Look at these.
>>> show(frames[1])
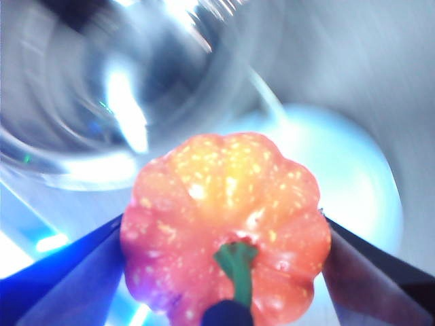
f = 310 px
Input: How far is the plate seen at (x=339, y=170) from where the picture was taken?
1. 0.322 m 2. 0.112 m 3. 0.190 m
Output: 1
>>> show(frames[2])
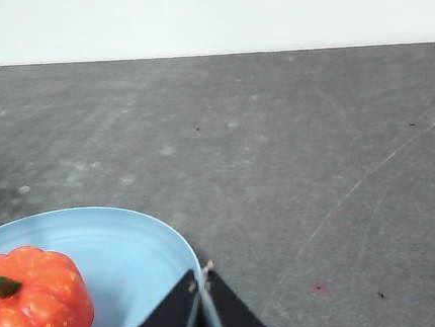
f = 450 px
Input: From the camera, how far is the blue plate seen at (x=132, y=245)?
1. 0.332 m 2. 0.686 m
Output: 1
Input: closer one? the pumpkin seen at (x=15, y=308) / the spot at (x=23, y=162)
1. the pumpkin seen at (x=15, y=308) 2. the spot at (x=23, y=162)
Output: 1
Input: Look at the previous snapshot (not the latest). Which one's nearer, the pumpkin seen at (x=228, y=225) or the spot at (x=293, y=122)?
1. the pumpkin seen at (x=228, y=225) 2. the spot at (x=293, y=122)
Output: 1
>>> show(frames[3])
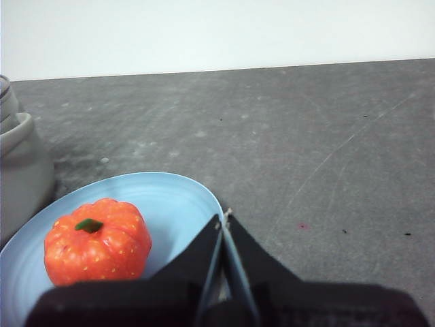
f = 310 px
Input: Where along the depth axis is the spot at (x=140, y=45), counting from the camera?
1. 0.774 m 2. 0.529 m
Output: 1
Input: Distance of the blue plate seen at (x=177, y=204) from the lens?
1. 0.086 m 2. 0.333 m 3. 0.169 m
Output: 2
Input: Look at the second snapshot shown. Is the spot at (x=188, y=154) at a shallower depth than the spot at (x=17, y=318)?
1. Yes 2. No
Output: 2
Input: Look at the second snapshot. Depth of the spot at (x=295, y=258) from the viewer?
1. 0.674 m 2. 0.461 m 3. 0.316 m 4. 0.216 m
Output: 3
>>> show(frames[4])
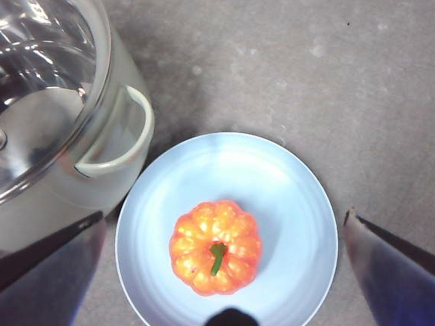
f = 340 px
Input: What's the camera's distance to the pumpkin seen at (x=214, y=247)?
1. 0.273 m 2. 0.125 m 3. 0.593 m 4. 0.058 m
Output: 1
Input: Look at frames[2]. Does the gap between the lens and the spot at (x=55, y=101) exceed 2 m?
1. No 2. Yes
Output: 1
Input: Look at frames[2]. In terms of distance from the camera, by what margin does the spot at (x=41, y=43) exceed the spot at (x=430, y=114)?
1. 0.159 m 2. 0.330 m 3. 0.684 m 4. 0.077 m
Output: 2
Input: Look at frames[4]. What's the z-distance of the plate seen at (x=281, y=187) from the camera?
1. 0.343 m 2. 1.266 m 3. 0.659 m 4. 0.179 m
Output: 1
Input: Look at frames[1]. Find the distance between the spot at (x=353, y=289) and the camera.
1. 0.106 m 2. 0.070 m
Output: 1
